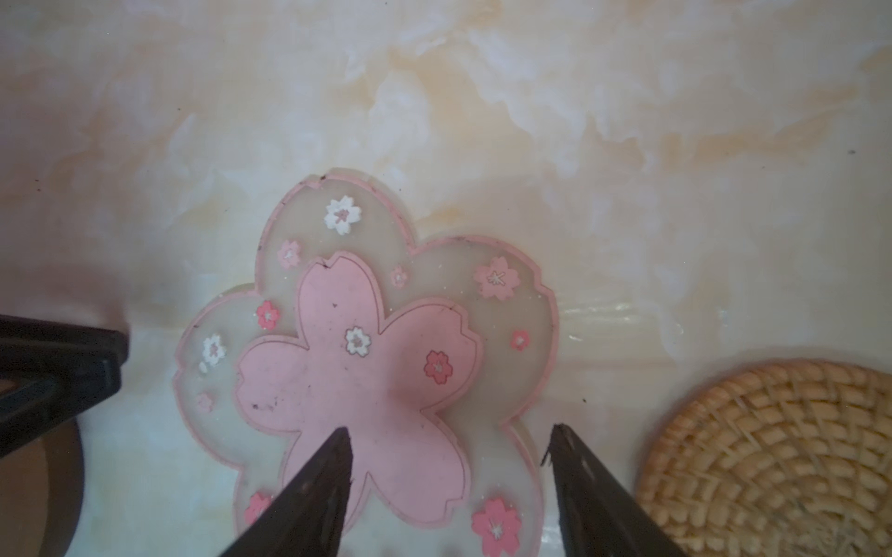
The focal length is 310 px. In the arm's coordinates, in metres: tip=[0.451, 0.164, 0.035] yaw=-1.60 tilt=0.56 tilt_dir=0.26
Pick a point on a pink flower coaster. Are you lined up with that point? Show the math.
Pink flower coaster: pixel (419, 362)
Spot straight below the gripper: (455, 419)
Error right in the picture ≈ -0.014 m
Error up in the picture ≈ 0.019 m
Picture right, in the arm's axes = (cos(yaw), sin(yaw)) = (cos(-1.60), sin(-1.60)) = (-0.029, -1.000)
Picture up, in the arm's axes = (-sin(yaw), cos(yaw)) = (1.000, -0.029)
Move = error right × picture right + error up × picture up = -0.014 × (-0.029, -1.000) + 0.019 × (1.000, -0.029) = (0.019, 0.013) m
New position = tip + move = (0.451, 0.164) + (0.019, 0.013) = (0.470, 0.177) m
Distance to move = √(0.019² + 0.013²) = 0.023 m
Lined up (within 0.02 m)? 0.023 ≥ 0.02, so no
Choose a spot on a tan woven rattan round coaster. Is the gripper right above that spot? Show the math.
Tan woven rattan round coaster: pixel (766, 472)
Spot straight below the gripper: (455, 419)
Error right in the picture ≈ 0.095 m
Error up in the picture ≈ -0.008 m
Picture right, in the arm's axes = (cos(yaw), sin(yaw)) = (cos(-1.60), sin(-1.60)) = (-0.029, -1.000)
Picture up, in the arm's axes = (-sin(yaw), cos(yaw)) = (1.000, -0.029)
Move = error right × picture right + error up × picture up = 0.095 × (-0.029, -1.000) + (-0.008) × (1.000, -0.029) = (-0.011, -0.095) m
New position = tip + move = (0.451, 0.164) + (-0.011, -0.095) = (0.440, 0.069) m
Distance to move = √((-0.011)² + (-0.095)²) = 0.096 m
Lined up (within 0.02 m)? 0.096 ≥ 0.02, so no
